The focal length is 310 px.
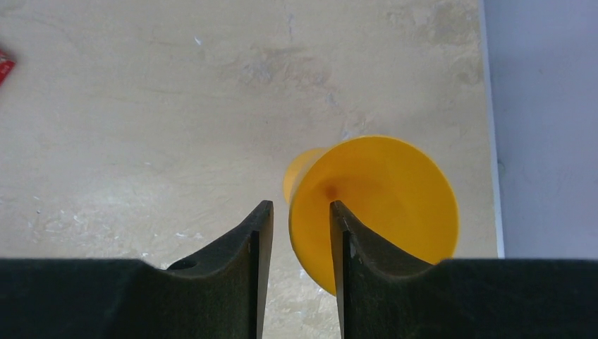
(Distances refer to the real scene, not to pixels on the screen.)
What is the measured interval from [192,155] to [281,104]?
0.098 m

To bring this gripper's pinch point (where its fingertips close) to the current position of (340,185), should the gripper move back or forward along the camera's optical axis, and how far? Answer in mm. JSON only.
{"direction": "forward", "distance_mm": 26}

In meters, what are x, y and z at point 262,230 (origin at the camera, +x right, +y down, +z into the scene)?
(-0.014, 0.019, 0.104)

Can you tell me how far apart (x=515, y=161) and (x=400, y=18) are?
0.199 meters

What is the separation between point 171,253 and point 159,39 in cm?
20.3

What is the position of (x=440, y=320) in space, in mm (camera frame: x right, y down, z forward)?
(16, 17, 36)

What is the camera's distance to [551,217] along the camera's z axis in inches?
11.83

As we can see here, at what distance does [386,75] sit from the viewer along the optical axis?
0.310 meters

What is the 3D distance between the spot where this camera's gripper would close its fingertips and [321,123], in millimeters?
170

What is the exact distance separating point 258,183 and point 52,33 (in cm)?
22.8

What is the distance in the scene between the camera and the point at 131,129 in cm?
28.4

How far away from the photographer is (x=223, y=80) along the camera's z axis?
29.2cm

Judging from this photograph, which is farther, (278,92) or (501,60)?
(501,60)

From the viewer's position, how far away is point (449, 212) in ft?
0.495

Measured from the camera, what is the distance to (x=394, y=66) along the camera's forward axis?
311 mm

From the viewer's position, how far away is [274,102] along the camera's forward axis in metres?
0.298

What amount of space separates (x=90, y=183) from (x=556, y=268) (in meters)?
0.338

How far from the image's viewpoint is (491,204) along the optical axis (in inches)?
13.15

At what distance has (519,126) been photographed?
1.066 feet

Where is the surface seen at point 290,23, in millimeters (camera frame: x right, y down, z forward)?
(-14, -146, 296)

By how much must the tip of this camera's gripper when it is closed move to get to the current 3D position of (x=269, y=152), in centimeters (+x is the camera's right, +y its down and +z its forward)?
(-3.3, -3.7, 15.1)

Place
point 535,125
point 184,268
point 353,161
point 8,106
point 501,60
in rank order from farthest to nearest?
point 501,60 > point 535,125 > point 8,106 > point 353,161 > point 184,268

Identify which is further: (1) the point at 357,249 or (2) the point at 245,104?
(2) the point at 245,104

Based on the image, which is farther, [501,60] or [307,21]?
[501,60]

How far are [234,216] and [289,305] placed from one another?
108 mm

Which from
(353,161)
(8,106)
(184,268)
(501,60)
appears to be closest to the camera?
(184,268)

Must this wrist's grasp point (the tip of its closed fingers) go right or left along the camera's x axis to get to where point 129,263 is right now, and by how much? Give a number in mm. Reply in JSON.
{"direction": "left", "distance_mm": 18}
